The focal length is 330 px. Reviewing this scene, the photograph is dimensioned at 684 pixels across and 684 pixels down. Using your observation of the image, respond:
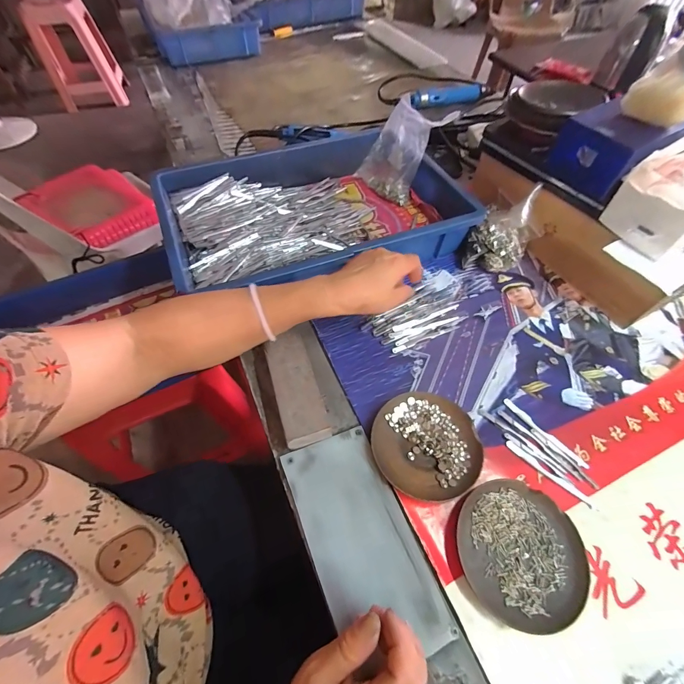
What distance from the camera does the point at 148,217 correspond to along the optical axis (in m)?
0.966

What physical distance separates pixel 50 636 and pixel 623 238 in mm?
647

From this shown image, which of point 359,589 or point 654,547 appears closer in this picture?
point 359,589

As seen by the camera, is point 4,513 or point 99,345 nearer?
point 4,513

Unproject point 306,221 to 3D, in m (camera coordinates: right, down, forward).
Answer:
(-0.057, -0.195, 0.543)

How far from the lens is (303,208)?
57.0 cm

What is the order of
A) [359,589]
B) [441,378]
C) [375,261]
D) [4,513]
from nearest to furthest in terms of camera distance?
[4,513], [359,589], [375,261], [441,378]

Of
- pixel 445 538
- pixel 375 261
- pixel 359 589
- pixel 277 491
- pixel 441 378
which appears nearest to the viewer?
pixel 359 589

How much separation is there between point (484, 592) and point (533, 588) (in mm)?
45

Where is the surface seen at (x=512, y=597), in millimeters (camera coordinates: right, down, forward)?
(149, 223, 284)

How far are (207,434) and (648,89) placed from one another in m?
1.208

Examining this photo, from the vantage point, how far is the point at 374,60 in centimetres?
108.6

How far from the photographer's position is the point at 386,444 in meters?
0.357

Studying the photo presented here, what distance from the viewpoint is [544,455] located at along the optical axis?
35.9 centimetres

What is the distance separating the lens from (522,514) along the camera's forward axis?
0.321 m

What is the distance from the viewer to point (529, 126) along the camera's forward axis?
0.465 m

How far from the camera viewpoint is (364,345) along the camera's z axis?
439 millimetres

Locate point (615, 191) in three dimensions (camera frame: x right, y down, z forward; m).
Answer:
(0.328, -0.180, 0.395)

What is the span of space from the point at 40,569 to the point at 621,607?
45.2 centimetres

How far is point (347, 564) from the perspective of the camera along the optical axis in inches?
11.49

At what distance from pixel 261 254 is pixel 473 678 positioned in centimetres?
47.8

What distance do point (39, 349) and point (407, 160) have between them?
567 mm

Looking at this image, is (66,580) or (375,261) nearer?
(66,580)
